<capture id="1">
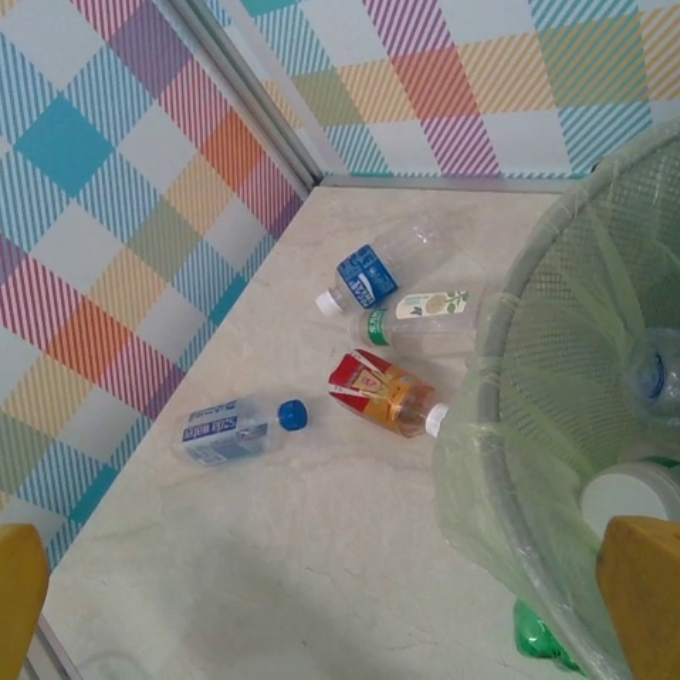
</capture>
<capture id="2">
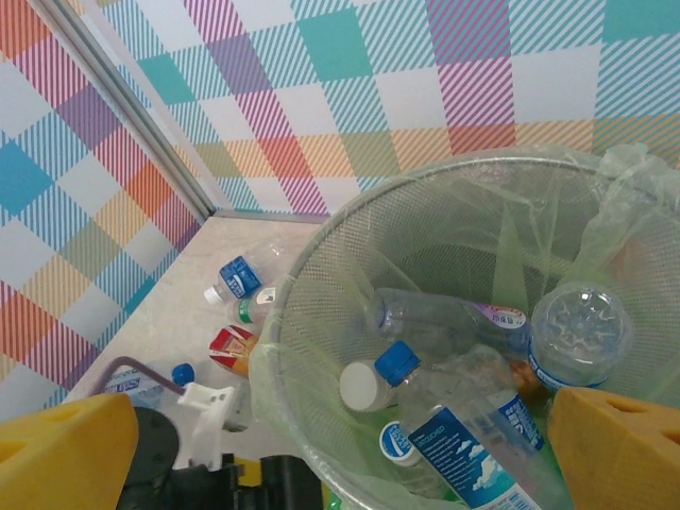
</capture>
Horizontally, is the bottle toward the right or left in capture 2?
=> right
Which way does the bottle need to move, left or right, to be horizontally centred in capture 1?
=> right
